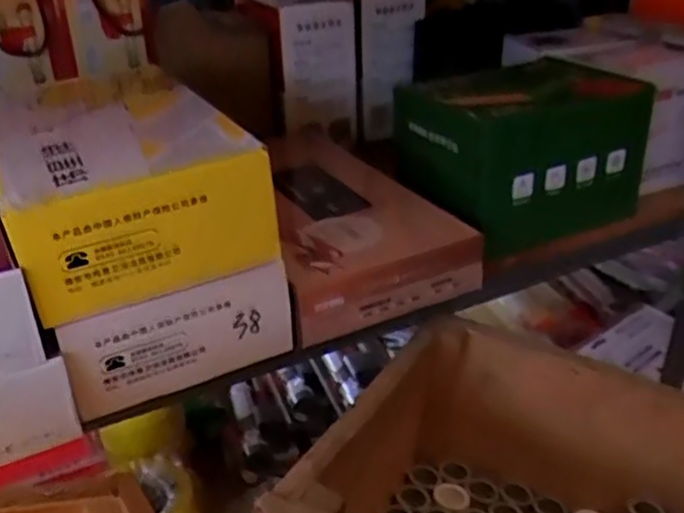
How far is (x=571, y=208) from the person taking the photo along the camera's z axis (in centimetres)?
72.3

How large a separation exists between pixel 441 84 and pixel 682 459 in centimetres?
40.8

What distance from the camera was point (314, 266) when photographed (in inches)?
23.78

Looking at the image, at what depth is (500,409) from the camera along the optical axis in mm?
653

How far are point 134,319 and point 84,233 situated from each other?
80 millimetres

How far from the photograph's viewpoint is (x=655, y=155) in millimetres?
762

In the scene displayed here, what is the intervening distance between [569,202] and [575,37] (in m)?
0.31

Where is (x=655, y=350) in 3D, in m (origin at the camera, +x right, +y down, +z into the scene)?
(0.558, 0.168, 1.270)

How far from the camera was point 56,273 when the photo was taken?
45.4 cm

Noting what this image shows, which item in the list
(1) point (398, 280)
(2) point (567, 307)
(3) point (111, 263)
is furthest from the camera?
(2) point (567, 307)

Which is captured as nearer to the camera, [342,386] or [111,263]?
[111,263]

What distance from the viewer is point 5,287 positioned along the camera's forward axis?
0.43 metres

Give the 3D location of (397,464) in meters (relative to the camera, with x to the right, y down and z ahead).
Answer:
(0.053, 0.202, 0.686)

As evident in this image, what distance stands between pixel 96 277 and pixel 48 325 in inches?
1.80

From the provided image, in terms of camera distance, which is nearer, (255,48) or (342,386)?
(255,48)

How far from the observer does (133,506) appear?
45.8cm

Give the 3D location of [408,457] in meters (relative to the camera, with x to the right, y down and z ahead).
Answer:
(0.064, 0.195, 0.684)

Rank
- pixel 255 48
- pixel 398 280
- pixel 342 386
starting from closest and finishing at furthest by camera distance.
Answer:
pixel 398 280
pixel 255 48
pixel 342 386

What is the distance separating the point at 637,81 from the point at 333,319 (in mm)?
426

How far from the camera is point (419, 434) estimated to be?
0.68 meters

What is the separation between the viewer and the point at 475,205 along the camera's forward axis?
748 millimetres

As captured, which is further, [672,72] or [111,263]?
[672,72]

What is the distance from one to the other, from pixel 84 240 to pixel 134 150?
0.353 feet
